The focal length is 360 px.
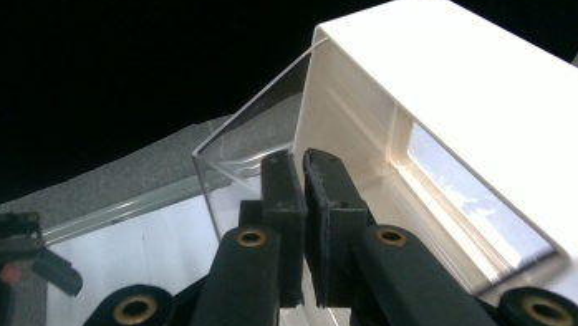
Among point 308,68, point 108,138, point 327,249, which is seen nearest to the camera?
point 327,249

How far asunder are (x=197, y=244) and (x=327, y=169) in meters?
0.32

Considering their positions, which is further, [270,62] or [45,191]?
[45,191]

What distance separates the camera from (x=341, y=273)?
0.08 m

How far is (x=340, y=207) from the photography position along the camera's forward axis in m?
0.08

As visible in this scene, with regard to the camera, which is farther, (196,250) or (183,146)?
(183,146)

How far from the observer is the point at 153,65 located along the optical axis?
992 millimetres

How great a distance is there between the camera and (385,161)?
0.27m

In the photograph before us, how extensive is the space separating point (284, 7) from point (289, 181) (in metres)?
1.02

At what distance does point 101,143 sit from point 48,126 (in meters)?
0.16

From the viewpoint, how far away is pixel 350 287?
7.9 cm

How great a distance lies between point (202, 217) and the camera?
0.40 meters

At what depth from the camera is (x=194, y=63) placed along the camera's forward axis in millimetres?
1042

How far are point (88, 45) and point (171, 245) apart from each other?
740mm

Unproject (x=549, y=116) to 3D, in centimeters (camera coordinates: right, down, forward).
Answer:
(8.8, -1.6, 12.7)

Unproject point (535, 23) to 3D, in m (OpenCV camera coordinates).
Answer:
(0.755, -0.427, 1.144)

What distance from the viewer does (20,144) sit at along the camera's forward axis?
3.261ft

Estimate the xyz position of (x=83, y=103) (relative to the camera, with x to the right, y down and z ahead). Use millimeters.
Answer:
(-585, -170, 986)

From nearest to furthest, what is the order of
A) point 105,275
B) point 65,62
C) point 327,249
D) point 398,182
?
1. point 327,249
2. point 398,182
3. point 105,275
4. point 65,62

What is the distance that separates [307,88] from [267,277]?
0.493ft

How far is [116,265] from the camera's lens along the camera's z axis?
0.37 metres

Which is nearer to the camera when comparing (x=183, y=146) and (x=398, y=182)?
(x=398, y=182)

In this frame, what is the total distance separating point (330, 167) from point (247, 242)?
3.7 centimetres
